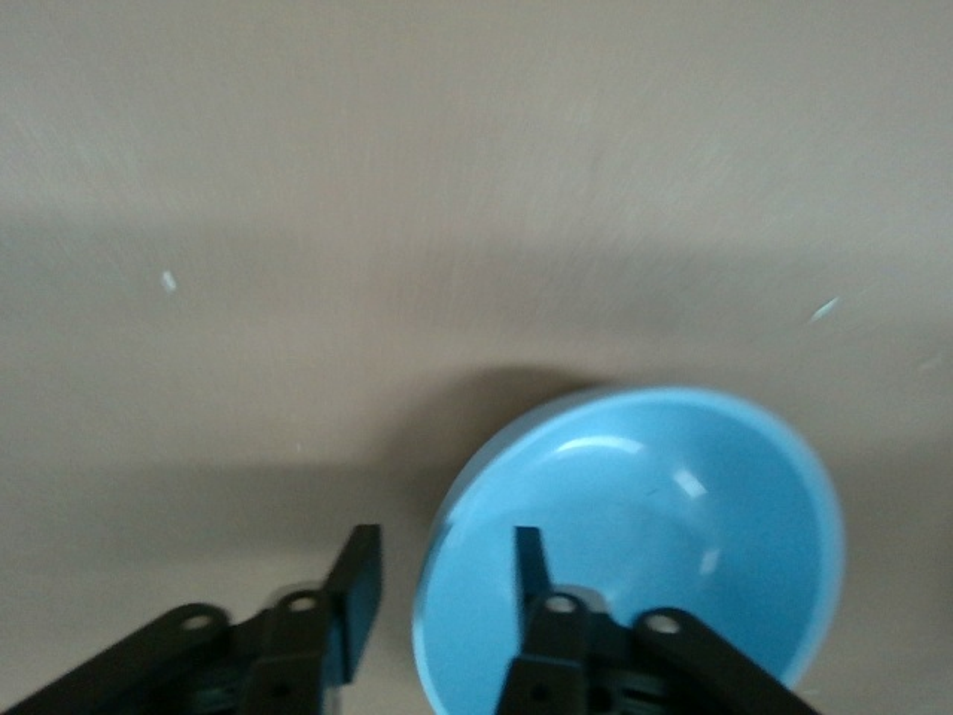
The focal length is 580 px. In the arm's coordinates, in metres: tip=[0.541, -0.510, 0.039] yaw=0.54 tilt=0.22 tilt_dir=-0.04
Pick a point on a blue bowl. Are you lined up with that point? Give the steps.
Blue bowl: at (678, 522)
Spot straight below the gripper: (440, 564)
Error right in the picture ≈ 0.085 m
Error up in the picture ≈ -0.003 m
Picture right, in the arm's axes = (cos(yaw), sin(yaw)) = (cos(0.54), sin(0.54)) = (0.858, 0.514)
Picture up, in the arm's axes = (-sin(yaw), cos(yaw)) = (-0.514, 0.858)
Move = error right · picture right + error up · picture up = 0.085 · (0.858, 0.514) + (-0.003) · (-0.514, 0.858) = (0.074, 0.041) m
Target = tip + move = (0.541, -0.510) + (0.074, 0.041) = (0.615, -0.469) m
Distance to move = √(0.074² + 0.041²) = 0.085 m
Lined up (within 0.02 m)? 0.085 ≥ 0.02, so no
